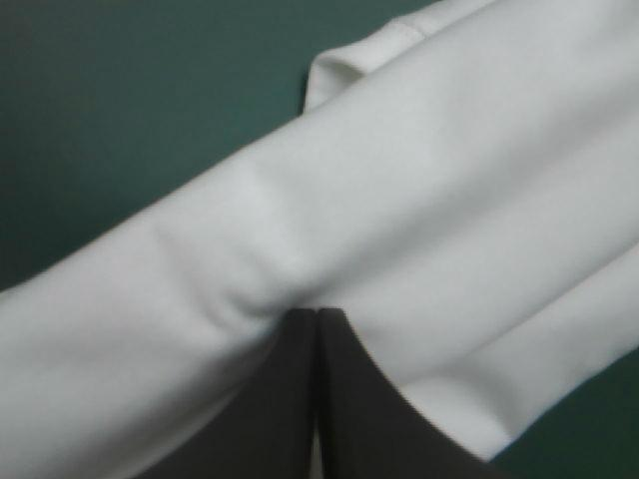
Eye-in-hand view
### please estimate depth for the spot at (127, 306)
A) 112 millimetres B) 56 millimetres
A)

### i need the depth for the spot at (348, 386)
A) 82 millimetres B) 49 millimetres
A)

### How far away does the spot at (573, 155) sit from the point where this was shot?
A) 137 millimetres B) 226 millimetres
A)

